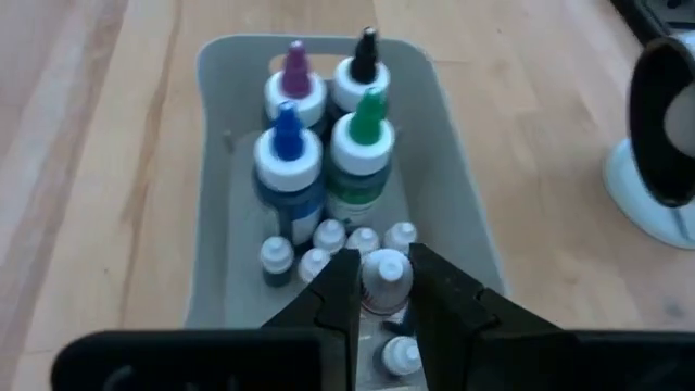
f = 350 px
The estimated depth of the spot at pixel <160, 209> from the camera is 9.2 inches.
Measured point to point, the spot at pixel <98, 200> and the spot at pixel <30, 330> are 3.2 inches apart.
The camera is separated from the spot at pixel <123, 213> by 9.0 inches.
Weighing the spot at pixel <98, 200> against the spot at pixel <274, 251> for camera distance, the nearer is the spot at pixel <274, 251>.
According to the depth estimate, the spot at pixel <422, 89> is 8.9 inches from the camera.
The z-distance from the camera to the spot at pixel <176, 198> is 9.4 inches.
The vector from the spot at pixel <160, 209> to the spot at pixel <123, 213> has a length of 0.9 inches.
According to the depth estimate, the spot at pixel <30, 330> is 7.5 inches from the camera.
